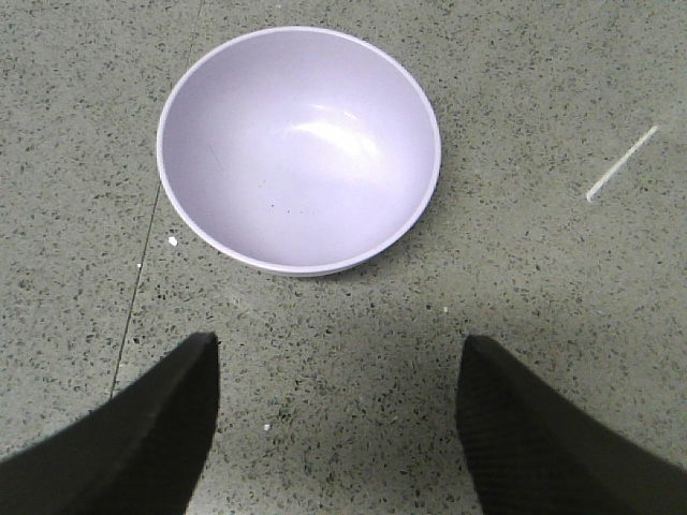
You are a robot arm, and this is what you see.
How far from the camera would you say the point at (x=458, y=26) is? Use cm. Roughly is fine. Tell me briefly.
Estimated at 36 cm.
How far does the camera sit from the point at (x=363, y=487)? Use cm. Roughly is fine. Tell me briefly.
Roughly 25 cm.
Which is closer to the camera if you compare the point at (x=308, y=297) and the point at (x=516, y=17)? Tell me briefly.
the point at (x=308, y=297)
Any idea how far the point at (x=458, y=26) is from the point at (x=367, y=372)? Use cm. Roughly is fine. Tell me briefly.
About 24 cm apart.
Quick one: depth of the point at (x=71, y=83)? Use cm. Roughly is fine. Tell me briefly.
Roughly 32 cm.
